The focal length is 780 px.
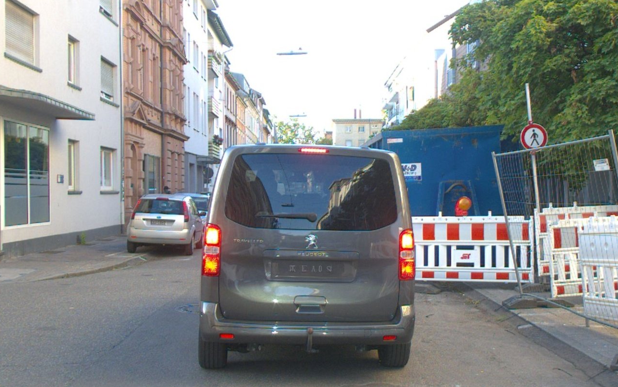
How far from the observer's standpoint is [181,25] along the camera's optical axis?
130 ft

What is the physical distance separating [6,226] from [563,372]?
1416cm

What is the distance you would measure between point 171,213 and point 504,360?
13.5m

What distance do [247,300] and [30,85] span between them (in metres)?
14.8

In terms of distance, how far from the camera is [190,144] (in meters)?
43.7

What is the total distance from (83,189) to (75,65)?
3490mm

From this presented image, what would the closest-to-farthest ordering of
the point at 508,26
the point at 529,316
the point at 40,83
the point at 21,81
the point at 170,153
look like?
1. the point at 529,316
2. the point at 508,26
3. the point at 21,81
4. the point at 40,83
5. the point at 170,153

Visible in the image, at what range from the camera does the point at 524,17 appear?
12.4 metres

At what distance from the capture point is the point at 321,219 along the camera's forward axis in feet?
20.9

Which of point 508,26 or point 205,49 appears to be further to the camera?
point 205,49

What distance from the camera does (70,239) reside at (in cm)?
2224

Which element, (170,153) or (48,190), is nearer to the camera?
(48,190)

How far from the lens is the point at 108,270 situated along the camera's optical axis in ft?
53.2

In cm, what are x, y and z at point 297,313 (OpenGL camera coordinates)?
(-9, -92, -628)

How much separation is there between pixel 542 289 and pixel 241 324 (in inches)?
193

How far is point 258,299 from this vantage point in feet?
20.8

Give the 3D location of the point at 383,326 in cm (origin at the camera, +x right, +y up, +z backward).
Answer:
(60, -103, -630)

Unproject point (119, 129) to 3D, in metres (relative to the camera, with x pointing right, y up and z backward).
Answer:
(-6.67, 2.17, -28.04)

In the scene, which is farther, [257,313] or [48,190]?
[48,190]

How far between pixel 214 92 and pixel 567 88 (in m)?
45.8

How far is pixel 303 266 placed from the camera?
6349mm

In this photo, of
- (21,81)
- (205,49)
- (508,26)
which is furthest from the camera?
(205,49)

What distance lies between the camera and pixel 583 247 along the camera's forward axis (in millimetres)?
8492
